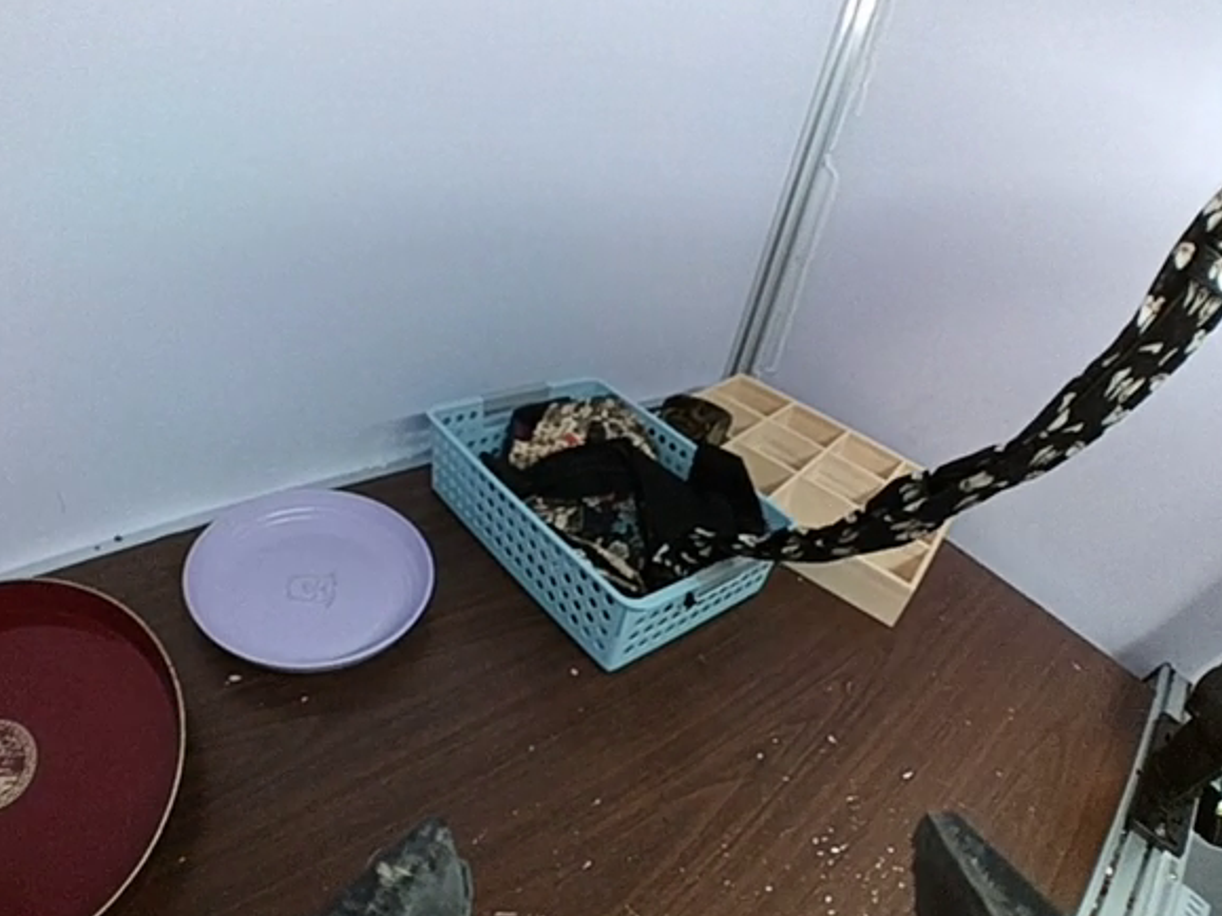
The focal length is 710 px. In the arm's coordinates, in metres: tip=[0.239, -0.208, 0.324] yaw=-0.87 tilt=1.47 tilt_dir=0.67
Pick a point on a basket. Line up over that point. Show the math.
Basket: at (617, 627)
Going straight down, the gripper lands: below the picture
Error right in the picture: about 0.010 m
Error up in the picture: about 0.322 m
Picture right, in the arm's axes = (cos(yaw), sin(yaw)) = (cos(-0.87), sin(-0.87)) = (0.645, -0.764)
Picture up, in the arm's axes = (-sin(yaw), cos(yaw)) = (0.764, 0.645)
Move = error right * picture right + error up * picture up = 0.010 * (0.645, -0.764) + 0.322 * (0.764, 0.645) = (0.252, 0.200) m
Goal = tip + move = (0.239, -0.208) + (0.252, 0.200) = (0.491, -0.008) m
Distance to move = sqrt(0.252^2 + 0.200^2) = 0.322 m
Lined up before the move (within 0.02 m)? 0.322 >= 0.02, so no
